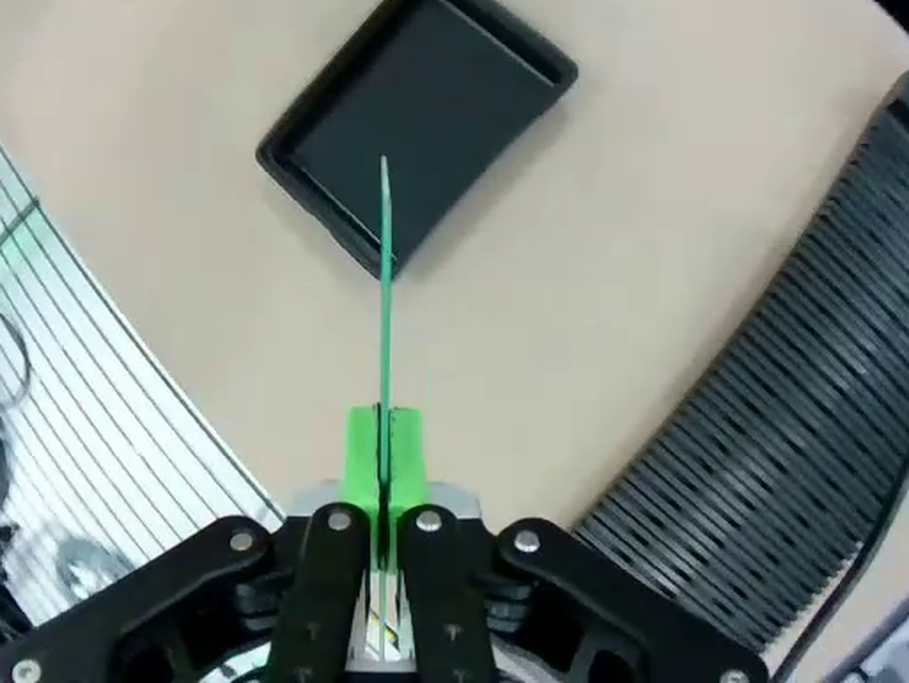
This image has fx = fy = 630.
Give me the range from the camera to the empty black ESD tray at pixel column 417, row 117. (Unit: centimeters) 43.8 centimeters
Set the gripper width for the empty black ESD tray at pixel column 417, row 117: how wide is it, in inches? 5.1 inches
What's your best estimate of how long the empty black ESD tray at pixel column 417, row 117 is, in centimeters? 19.1 centimeters
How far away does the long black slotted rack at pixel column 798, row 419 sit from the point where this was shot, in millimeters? 345 millimeters
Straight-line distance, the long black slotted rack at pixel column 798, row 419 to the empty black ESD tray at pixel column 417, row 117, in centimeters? 33.7 centimeters
